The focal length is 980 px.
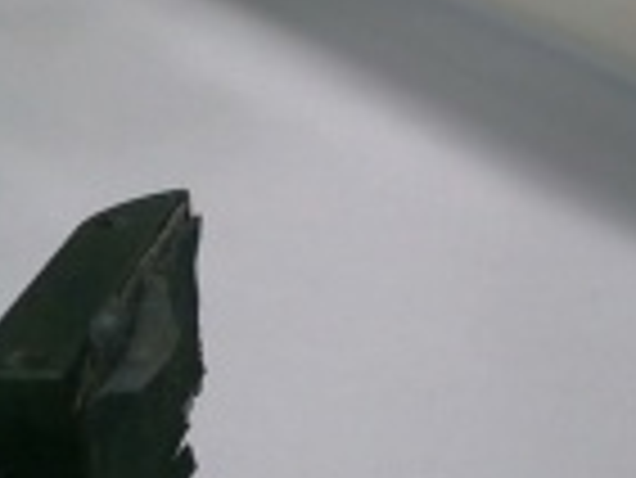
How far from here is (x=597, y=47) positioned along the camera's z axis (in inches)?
11.82

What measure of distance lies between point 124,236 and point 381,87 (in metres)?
0.26

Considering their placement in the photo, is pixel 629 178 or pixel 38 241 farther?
pixel 38 241

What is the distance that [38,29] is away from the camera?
42.1 centimetres

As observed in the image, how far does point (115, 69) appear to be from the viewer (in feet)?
1.28

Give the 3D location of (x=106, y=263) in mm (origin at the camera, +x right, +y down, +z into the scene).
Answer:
(-18, 2, 87)

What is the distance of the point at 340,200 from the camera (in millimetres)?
318

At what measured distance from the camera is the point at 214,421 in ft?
0.95

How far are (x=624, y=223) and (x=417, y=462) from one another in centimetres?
9.1

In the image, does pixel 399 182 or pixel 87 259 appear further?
pixel 399 182

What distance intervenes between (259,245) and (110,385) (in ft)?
0.80

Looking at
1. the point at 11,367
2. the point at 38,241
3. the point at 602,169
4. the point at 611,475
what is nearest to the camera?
the point at 11,367

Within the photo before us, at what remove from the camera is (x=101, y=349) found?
0.08 meters

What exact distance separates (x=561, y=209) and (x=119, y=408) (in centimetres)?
22.9

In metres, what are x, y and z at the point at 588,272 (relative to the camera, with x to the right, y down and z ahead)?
(0.077, 0.009, 0.273)

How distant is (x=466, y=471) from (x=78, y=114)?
0.21 m

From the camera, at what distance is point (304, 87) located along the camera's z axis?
35.2 centimetres

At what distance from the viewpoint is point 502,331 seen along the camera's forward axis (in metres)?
0.27

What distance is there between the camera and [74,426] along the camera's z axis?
7.0cm

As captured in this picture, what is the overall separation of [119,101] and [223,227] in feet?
0.27

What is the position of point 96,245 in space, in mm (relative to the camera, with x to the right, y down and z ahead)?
(-20, 1, 90)

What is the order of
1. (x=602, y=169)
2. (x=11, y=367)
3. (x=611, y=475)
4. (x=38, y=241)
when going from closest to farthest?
(x=11, y=367), (x=611, y=475), (x=602, y=169), (x=38, y=241)

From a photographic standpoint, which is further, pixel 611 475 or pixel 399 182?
pixel 399 182
